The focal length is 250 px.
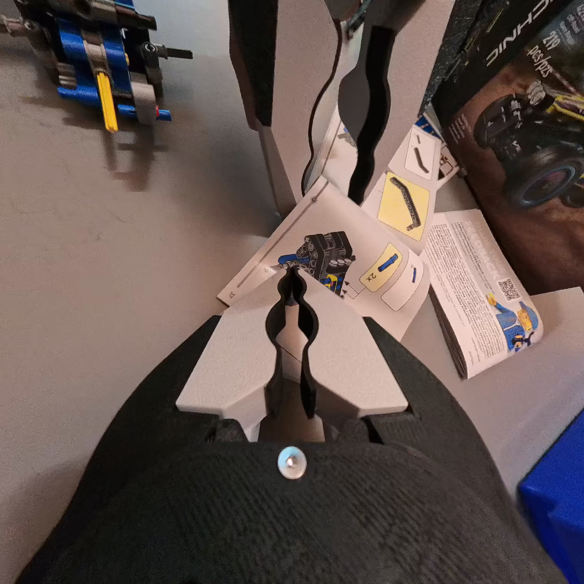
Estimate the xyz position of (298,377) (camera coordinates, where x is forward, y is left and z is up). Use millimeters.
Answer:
(142, -4, -50)

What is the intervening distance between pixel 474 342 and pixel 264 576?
0.208 meters

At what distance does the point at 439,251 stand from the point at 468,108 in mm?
143

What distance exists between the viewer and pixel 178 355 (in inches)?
3.06

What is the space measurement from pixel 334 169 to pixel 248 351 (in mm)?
157

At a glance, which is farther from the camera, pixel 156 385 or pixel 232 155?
pixel 232 155

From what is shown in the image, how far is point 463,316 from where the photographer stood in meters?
0.191

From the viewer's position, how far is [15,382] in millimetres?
101

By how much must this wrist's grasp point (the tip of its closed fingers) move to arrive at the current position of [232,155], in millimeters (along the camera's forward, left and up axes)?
(10, 39, 76)

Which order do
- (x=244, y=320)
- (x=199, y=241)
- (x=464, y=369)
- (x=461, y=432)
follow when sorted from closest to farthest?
1. (x=461, y=432)
2. (x=244, y=320)
3. (x=199, y=241)
4. (x=464, y=369)

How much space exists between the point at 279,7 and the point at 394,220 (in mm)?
139

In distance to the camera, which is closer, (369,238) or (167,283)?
(167,283)

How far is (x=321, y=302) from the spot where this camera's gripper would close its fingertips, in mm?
55

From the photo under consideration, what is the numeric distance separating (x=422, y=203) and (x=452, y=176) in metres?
0.081

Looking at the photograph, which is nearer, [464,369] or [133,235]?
[133,235]

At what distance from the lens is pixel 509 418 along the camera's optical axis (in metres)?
0.193

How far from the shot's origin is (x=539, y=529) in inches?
6.73

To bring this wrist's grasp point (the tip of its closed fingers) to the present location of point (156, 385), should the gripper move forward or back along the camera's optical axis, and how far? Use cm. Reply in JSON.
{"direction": "back", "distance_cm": 8.4}

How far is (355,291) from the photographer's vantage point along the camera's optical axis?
16.0cm

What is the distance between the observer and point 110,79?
0.124 meters

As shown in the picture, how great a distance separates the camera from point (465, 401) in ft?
0.597

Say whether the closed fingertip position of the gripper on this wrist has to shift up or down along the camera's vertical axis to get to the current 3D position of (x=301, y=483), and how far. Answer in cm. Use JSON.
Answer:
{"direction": "down", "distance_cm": 5.1}

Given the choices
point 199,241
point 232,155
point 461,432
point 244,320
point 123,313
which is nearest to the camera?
point 461,432

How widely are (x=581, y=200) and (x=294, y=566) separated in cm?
28.9

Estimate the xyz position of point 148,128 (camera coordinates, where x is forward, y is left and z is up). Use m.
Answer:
(0.147, 0.086, 0.098)

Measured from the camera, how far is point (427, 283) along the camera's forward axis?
0.173m

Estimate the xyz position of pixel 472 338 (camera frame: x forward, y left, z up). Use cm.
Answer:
(18.8, -13.8, -3.5)
